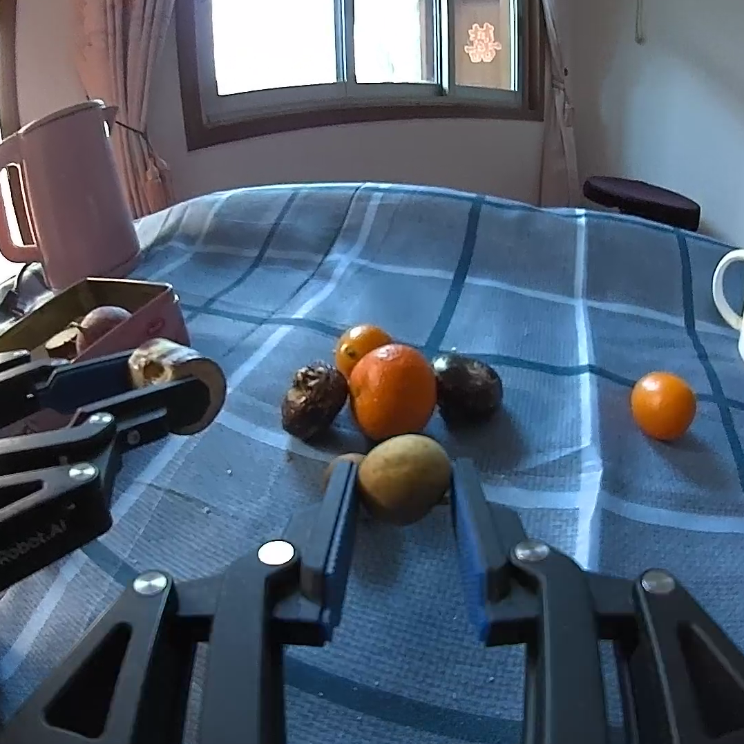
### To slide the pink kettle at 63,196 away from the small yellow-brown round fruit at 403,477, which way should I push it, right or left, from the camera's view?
left

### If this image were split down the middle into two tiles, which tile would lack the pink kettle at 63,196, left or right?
right

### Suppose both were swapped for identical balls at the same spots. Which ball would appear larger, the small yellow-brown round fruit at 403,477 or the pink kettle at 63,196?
the small yellow-brown round fruit

